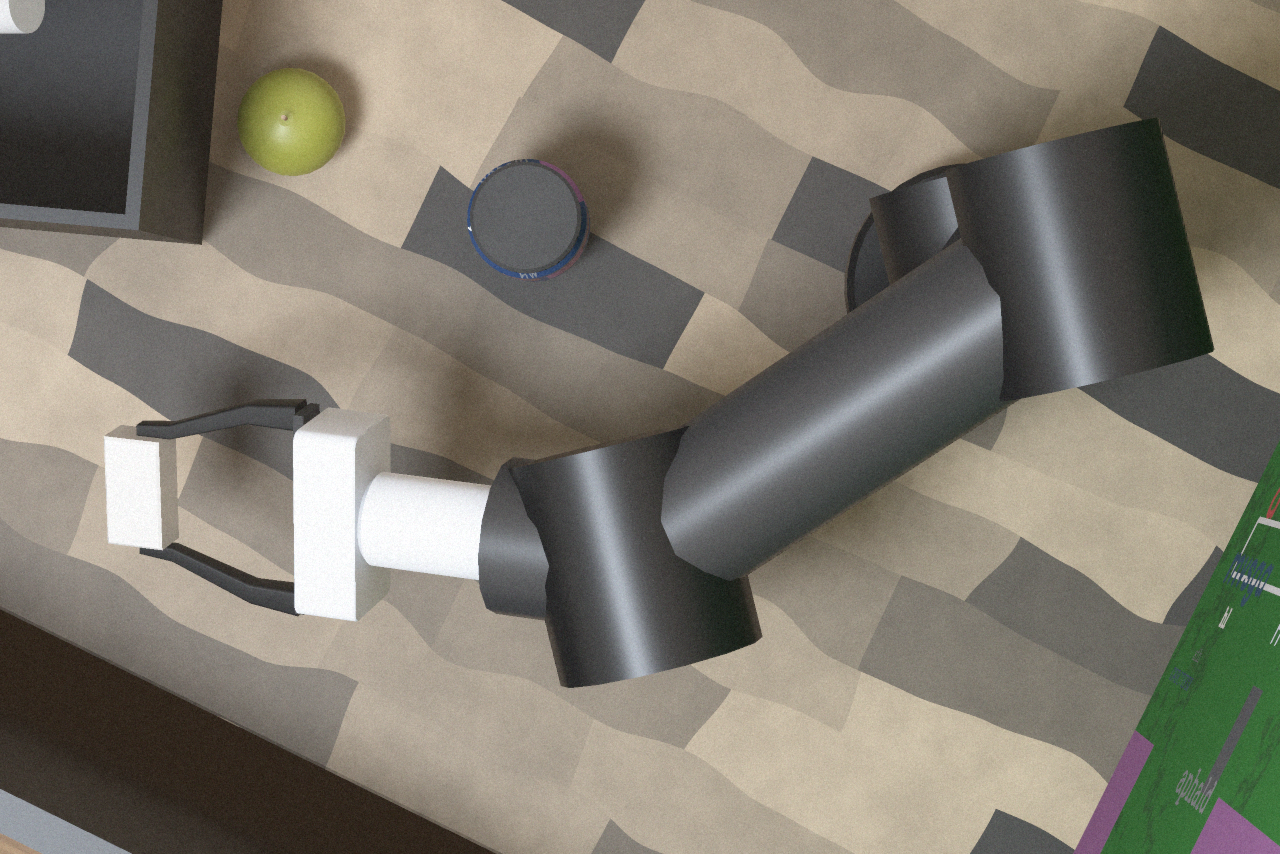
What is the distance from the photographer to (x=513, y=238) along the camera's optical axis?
171.8 cm

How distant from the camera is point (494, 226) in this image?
1.718 m

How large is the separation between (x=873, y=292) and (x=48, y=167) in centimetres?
47.6

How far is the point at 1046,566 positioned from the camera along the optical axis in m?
1.830

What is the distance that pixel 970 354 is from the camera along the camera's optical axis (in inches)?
59.44

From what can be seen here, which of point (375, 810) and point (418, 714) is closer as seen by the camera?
point (418, 714)

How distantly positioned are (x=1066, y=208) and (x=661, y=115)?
404mm

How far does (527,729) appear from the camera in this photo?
1835 mm

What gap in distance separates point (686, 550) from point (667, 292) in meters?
0.294

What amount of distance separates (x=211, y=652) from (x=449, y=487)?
27.0 cm

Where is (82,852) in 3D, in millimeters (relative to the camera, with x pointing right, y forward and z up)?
(-280, 1606, -214)

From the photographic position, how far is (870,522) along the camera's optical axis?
72.05 inches

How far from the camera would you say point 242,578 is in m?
1.687

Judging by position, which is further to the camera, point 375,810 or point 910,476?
point 375,810

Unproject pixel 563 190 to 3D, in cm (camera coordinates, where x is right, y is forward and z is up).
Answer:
(-4.1, 171.7, 12.7)

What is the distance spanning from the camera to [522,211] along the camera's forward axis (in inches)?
67.61

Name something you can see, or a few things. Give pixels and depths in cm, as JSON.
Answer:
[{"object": "jar", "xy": [528, 220], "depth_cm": 171.7}]
